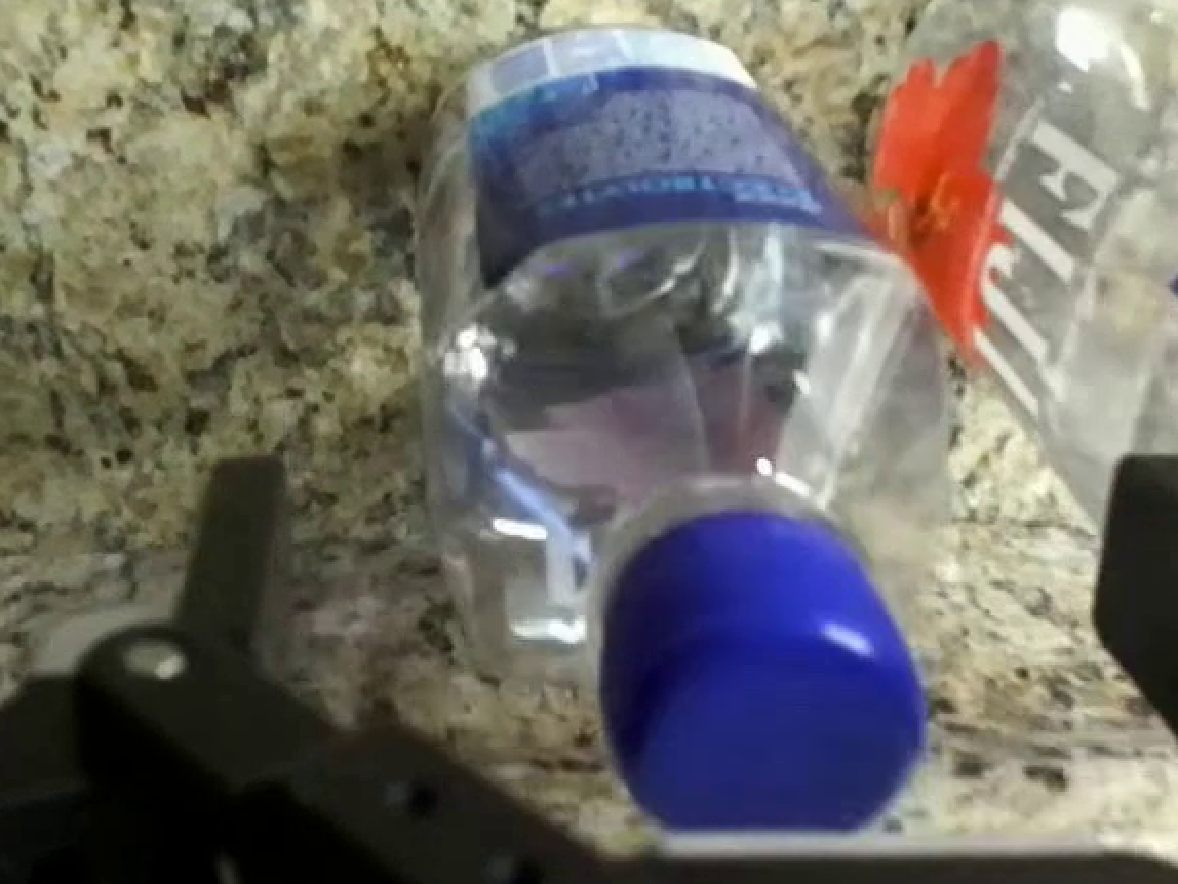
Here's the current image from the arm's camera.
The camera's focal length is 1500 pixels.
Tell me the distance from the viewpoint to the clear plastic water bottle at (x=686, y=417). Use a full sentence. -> The clear plastic water bottle at (x=686, y=417) lies at roughly 7.0 inches from the camera.
